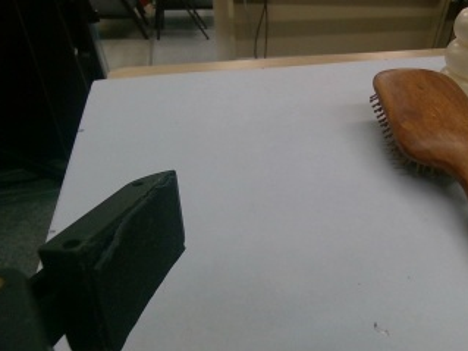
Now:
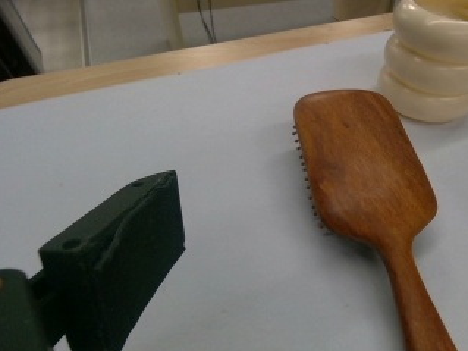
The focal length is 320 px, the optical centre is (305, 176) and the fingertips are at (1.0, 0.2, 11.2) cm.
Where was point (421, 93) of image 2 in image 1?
out of view
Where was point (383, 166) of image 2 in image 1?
[456, 115]
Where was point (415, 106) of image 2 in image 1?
out of view
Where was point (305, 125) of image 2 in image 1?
[385, 87]
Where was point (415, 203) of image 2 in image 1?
out of view
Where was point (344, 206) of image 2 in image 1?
[423, 137]
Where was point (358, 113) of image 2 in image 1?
[430, 82]
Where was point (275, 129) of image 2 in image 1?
[349, 107]
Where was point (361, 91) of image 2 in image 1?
[431, 71]
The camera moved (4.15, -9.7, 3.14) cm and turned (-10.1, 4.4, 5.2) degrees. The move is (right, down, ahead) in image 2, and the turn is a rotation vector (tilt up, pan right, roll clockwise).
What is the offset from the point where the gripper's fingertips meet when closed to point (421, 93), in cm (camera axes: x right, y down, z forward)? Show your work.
Same point in image 1: out of view, so can't triangulate
Estimated depth ≈ 30.8 cm
Right of the camera ≈ 11.3 cm
Down from the camera ≈ -8.1 cm
Offset = (right, down, depth) - fingertips = (11.3, -8.1, 30.8) - (1.0, 0.2, 11.2) = (10.3, -8.3, 19.6) cm
Would the fingertips close on that exact spot? no
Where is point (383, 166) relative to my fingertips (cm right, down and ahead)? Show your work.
Same point in image 1: (456, 115)
Lens distortion: small
Without the rotation = (456, 115) rotated by (10.1, -4.4, -5.2) degrees = (425, 44)
Shift in y = 44 - 166 = -122 px
Pixels from centre = 44 - 176 = -132 px
Depth = (focal length · move down - pixels from centre · move ahead) / shift = (320 · (-9.7) - (-132) · 3.14) / (-122) = (-3104 - (-414.48)) / (-122) = -2689.52 / (-122) = 22.0 cm
Right of the camera = (x - centre x) · depth / focal length = (383 - 305) · 22.0 / 320 = 5.4 cm
Down from the camera = (y - centre y) · depth / focal length = (166 - 176) · 22.0 / 320 = -0.7 cm
Offset = (right, down, depth) - fingertips = (5.4, -0.7, 22.0) - (1.0, 0.2, 11.2) = (4.4, -0.9, 10.8) cm
Would the fingertips close on that exact spot? no
